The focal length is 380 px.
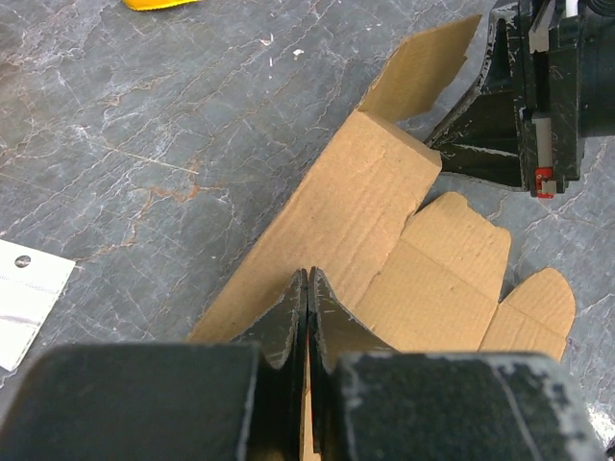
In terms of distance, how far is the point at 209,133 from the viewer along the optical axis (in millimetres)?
256

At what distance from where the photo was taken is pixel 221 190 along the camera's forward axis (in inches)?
9.74

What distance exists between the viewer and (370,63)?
11.53 inches

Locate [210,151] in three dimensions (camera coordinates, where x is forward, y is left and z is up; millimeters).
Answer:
(253, 69, 54)

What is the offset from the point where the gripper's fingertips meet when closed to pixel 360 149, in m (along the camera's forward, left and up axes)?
(0.021, -0.024, 0.056)

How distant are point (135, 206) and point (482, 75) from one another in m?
0.211

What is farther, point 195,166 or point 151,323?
point 195,166

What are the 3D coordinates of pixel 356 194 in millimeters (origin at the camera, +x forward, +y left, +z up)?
(165, -19, 16)

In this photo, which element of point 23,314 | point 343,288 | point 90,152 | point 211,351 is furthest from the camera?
point 90,152

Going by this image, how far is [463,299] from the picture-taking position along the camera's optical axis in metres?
0.253

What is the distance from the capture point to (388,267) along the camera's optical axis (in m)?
0.252

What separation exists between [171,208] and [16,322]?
104 mm

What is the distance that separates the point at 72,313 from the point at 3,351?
3.7 cm

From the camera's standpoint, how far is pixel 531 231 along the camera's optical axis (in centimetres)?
27.9

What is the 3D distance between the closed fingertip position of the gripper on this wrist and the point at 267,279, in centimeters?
1.6

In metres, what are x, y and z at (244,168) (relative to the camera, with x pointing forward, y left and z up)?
(0.254, 0.046, 0.042)

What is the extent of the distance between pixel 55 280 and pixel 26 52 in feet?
0.516

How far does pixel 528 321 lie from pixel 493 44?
0.179 m

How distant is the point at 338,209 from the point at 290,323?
7.8 centimetres

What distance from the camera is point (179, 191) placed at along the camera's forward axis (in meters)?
0.242

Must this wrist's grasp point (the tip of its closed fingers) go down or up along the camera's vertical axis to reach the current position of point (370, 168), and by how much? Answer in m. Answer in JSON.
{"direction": "up", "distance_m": 0.048}

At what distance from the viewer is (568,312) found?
0.248 m

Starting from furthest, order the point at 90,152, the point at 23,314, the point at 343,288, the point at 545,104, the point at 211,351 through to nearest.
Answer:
the point at 90,152
the point at 23,314
the point at 545,104
the point at 343,288
the point at 211,351

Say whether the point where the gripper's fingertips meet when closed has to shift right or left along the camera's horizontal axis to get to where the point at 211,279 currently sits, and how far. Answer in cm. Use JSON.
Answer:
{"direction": "left", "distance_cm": 6.0}

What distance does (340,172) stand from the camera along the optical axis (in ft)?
0.543

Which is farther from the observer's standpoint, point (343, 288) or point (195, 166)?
point (195, 166)

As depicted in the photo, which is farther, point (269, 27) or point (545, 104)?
point (269, 27)
